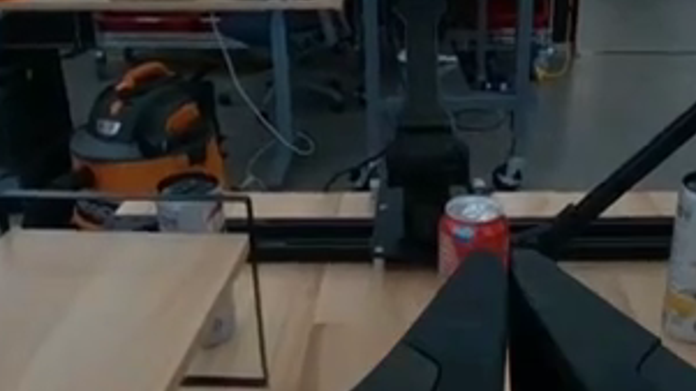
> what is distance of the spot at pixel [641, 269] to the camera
Close to 0.81 m.
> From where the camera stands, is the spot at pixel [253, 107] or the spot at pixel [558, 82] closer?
Going with the spot at pixel [253, 107].
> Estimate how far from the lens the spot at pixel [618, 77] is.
Close to 4.20 m.
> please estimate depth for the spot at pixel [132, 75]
2.55 m from the camera.
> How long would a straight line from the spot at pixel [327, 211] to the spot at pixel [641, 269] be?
Just about 0.39 m.
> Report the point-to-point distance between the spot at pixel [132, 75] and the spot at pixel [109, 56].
I get 1.52 m.
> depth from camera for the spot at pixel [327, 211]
0.96 m from the camera.
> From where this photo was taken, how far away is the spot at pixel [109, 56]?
Approximately 3.95 m.
